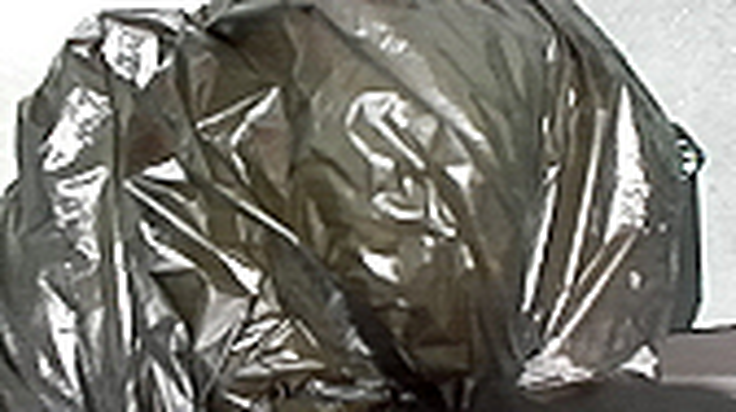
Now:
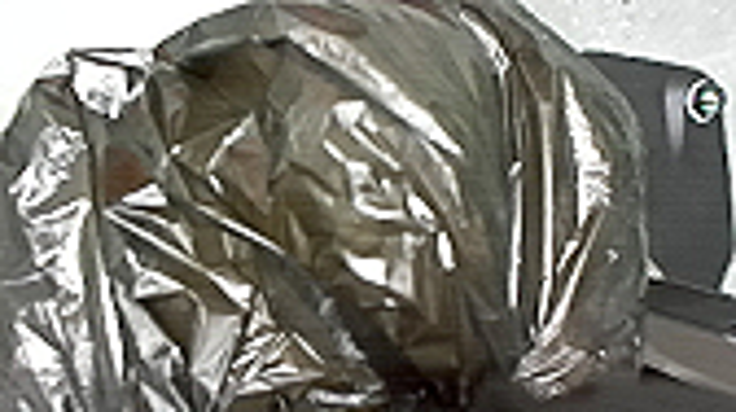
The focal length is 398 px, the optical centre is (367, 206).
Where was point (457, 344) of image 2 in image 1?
moved
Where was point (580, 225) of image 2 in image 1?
moved
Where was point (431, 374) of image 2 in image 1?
moved
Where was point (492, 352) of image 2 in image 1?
moved
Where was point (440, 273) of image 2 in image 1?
moved
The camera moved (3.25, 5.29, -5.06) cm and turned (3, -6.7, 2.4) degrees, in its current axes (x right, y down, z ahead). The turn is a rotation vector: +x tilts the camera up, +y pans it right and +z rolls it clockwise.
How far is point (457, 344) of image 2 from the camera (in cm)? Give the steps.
Same point in image 1: it moved, so can't triangulate
Estimated depth: about 12.0 cm
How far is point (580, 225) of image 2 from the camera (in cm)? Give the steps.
Same point in image 1: it moved, so can't triangulate
Estimated depth: about 12.7 cm
